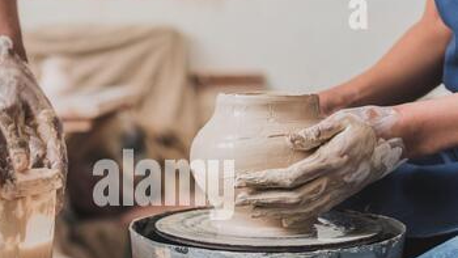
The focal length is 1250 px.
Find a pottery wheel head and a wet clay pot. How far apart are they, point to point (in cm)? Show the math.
Pottery wheel head: pixel (227, 241), depth: about 135.1 cm
Wet clay pot: pixel (251, 151), depth: about 137.7 cm
Gap across the image: about 10.3 cm
Depth gap = 137.7 - 135.1 = 2.6 cm
Distance = sqrt(gap across the image^2 + depth gap^2) = sqrt(10.3^2 + 2.6^2) = 10.6 cm
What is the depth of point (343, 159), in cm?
135.1
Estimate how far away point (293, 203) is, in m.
1.350
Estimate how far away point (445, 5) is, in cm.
151.3
